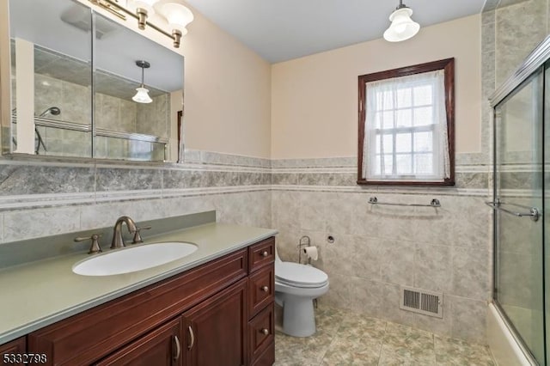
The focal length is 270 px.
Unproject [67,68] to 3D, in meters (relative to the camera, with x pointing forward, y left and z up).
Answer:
(1.23, 0.95, 0.53)

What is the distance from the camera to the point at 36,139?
1118 mm

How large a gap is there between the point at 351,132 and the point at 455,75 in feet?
2.84

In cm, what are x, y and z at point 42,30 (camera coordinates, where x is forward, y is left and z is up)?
(116, 101, 66)

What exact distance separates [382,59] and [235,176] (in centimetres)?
162

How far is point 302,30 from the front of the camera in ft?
7.24

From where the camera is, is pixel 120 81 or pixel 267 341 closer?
pixel 120 81

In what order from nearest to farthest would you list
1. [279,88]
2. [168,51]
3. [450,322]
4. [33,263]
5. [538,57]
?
[33,263], [538,57], [168,51], [450,322], [279,88]

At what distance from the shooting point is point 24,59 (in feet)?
3.59

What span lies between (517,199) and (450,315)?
103 cm

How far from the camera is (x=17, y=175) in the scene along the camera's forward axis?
1095 millimetres

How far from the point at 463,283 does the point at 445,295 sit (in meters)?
0.16

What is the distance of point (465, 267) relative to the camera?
2.04 metres

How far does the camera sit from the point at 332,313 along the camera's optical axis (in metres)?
2.46

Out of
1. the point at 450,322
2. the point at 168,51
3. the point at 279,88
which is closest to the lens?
the point at 168,51

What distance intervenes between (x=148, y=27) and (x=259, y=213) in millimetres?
1728

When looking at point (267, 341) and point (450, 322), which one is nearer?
point (267, 341)

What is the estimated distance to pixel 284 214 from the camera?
9.18 feet

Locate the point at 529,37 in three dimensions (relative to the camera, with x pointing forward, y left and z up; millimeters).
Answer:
(1731, -1650, 944)

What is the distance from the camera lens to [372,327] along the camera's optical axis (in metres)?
2.22

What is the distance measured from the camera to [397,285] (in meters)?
2.28

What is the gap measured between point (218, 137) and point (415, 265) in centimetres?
193
